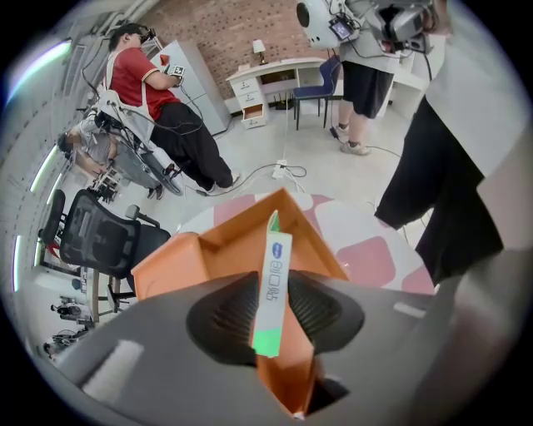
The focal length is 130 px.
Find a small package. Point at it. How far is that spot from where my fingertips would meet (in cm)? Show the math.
Where the fingertips would meet: at (277, 270), depth ≈ 11.0 cm
Small package: at (273, 282), depth ≈ 10.7 cm
Ahead = object depth − fingertip depth = 10.7 − 11.0 = -0.3 cm
Right of the fingertips ≈ -0.3 cm
Down from the fingertips ≈ 1.1 cm
Total distance = √(ahead² + right² + down²) = √((-0.3)² + (-0.3)² + 1.1²) = 1.2 cm
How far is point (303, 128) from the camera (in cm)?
139.1
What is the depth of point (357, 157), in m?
1.049
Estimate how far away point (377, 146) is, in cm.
104.3
